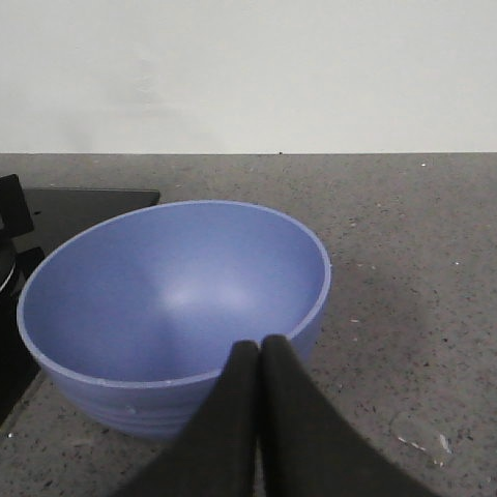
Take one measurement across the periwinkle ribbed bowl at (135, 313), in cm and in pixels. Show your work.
True span ≈ 14.2 cm
Opposite edges: (51, 378), (307, 229)
Apparent span = sqrt((307 - 51)^2 + (378 - 229)^2) = 296 px
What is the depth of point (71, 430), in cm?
26.0
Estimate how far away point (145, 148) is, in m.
0.584
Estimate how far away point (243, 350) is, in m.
0.105
